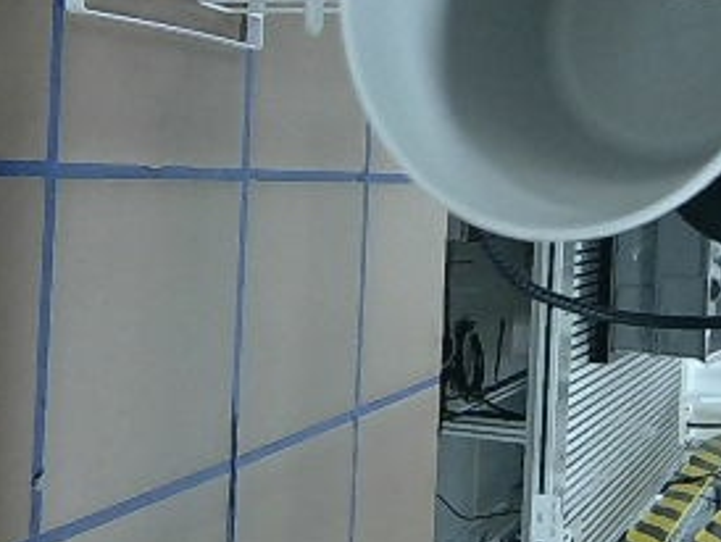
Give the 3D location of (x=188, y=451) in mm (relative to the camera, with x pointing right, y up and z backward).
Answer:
(-132, -139, -981)

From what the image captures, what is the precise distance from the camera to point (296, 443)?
3.746 ft

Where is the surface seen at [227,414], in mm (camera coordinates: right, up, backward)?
(-107, -116, -1030)

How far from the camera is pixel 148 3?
882 millimetres

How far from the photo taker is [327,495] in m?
1.211

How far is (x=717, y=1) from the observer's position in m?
0.256

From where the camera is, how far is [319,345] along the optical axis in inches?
46.11

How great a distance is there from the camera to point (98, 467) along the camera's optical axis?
0.881 meters

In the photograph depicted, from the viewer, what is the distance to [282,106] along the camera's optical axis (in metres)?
1.067

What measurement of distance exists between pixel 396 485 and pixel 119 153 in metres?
0.622

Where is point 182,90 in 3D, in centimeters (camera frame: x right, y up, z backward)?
(-13.2, 13.6, -93.0)

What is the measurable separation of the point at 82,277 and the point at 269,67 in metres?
0.287

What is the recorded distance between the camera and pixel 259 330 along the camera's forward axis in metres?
1.064

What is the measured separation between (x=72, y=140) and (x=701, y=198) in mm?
563

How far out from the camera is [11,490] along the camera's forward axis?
2.629 feet
